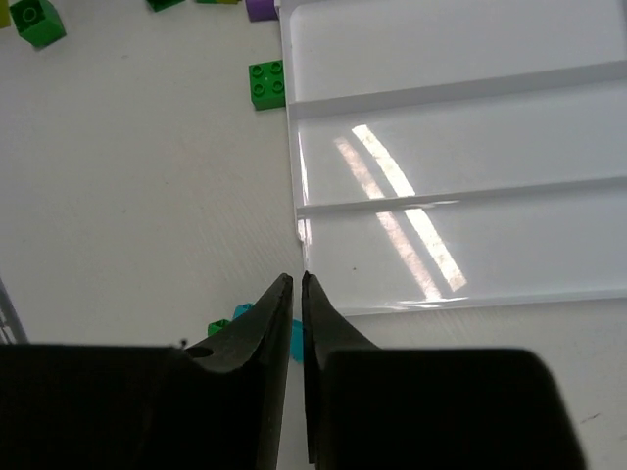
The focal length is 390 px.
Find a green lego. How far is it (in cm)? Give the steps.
Location: (266, 75)
Opposite edges: (265, 62), (269, 108)
Apparent size = √((269 − 265)² + (108 − 62)²) = 46 px
True size ≈ 3.6 cm
Distance from the camera = focal length × true size / apparent size = 390 × 3.6 / 46 = 30.5 cm
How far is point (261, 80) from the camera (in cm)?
31.1
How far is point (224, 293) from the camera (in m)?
0.318
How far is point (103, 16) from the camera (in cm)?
35.8
